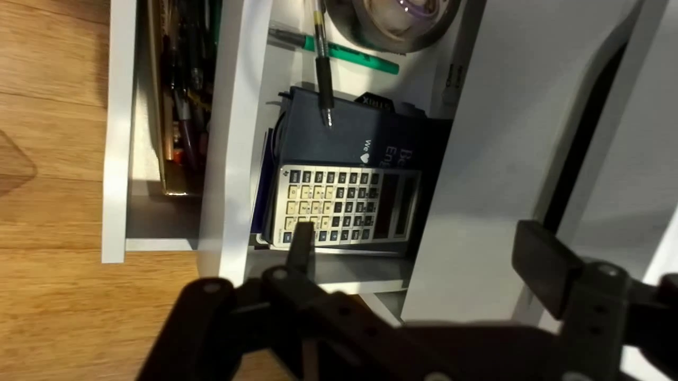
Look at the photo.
estimated depth of the calculator at (349, 206) (inches) ... 13.1
the dark booklet at (349, 129) depth (from camera) (inches) ... 12.7
farther object (the point at (453, 162) | the green pen at (366, 59)) ... green pen at (366, 59)
viewer distance to the black pen at (323, 79) (inches) ... 11.6
depth to the closed top drawer at (465, 185) (inches) ... 10.5
the point at (531, 42) distance from lens (inches) ... 9.0
